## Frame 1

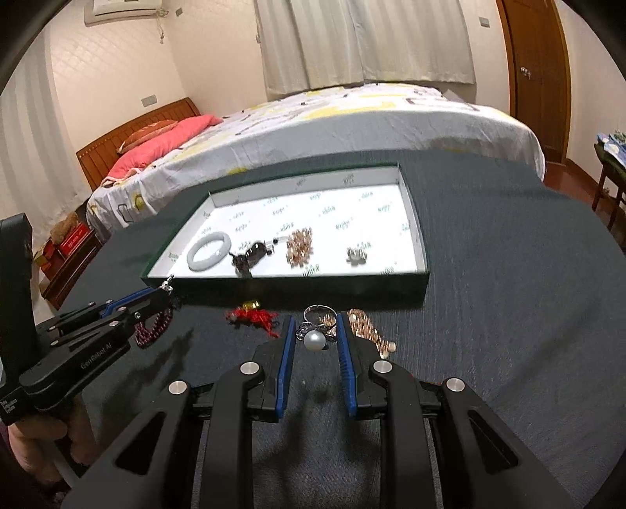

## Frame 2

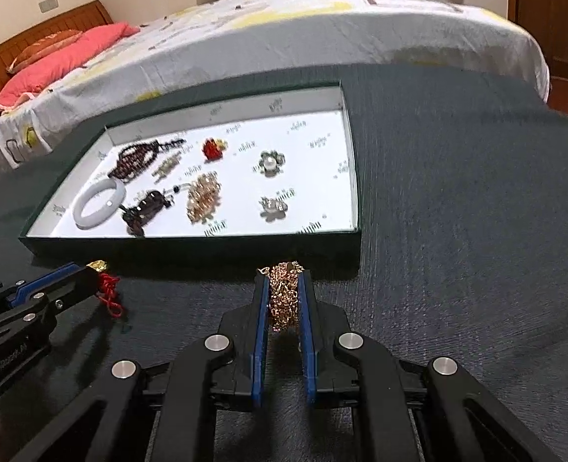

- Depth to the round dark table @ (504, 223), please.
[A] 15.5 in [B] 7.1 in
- [B]
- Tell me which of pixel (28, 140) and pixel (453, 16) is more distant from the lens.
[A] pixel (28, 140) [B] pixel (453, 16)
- [A]
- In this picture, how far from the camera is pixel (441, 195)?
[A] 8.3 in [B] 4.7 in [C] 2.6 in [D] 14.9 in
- [A]
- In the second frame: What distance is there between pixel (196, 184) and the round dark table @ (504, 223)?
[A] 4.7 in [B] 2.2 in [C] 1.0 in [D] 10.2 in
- [D]
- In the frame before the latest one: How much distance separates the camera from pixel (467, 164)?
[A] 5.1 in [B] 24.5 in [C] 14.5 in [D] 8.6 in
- [C]
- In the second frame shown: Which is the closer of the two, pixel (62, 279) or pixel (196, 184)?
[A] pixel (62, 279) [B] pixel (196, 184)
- [A]
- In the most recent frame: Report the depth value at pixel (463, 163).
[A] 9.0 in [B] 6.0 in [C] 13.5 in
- [A]
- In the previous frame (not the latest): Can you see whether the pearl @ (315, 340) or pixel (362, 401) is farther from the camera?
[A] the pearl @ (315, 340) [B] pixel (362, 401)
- [A]
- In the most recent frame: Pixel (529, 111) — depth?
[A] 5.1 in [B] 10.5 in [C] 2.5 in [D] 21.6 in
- [B]
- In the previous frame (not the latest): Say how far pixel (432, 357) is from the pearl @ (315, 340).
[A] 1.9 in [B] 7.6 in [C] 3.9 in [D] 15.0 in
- [C]
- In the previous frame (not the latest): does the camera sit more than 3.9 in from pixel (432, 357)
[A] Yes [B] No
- [A]
